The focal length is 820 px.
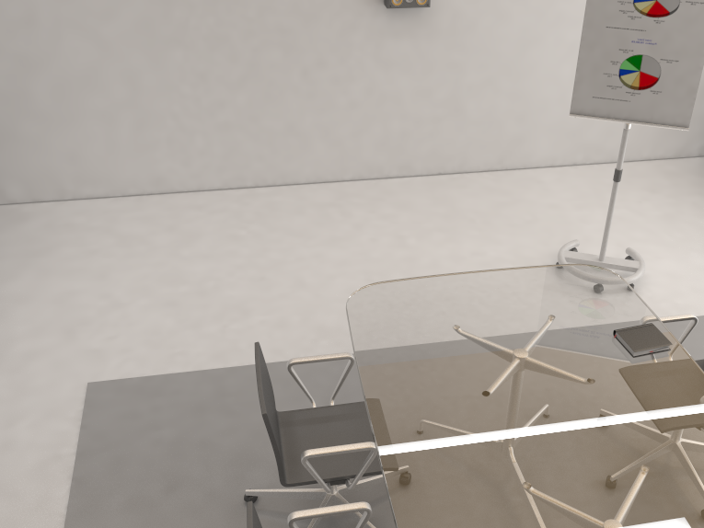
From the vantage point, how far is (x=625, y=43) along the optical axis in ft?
14.3

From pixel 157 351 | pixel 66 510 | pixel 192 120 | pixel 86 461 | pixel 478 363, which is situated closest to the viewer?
pixel 478 363

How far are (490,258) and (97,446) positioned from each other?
8.81 ft

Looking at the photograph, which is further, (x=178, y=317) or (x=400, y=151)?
(x=400, y=151)

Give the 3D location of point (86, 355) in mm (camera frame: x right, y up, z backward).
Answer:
(-1422, -494, -4468)

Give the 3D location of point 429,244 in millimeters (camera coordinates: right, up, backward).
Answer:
(519, 132, -5447)

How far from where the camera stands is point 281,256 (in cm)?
532

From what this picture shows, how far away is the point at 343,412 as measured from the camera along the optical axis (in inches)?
135

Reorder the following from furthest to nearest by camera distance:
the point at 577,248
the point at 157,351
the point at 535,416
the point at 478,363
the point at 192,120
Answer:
the point at 192,120 → the point at 577,248 → the point at 157,351 → the point at 478,363 → the point at 535,416

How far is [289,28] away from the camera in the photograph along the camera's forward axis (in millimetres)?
5578

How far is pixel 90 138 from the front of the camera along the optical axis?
227 inches

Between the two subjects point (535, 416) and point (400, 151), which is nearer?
point (535, 416)

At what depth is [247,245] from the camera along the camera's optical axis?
5443 millimetres

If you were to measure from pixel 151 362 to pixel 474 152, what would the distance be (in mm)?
3091

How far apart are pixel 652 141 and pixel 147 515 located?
4.89m

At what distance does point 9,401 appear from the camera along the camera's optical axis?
13.7 feet

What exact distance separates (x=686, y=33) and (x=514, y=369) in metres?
2.23

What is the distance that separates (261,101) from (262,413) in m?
3.39

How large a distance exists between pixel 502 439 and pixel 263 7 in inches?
144

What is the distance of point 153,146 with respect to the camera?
5.87m

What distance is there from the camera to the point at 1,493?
3651 mm

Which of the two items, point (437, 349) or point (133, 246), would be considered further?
point (133, 246)

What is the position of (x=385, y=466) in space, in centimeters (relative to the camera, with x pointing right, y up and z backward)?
(11, -69, -277)
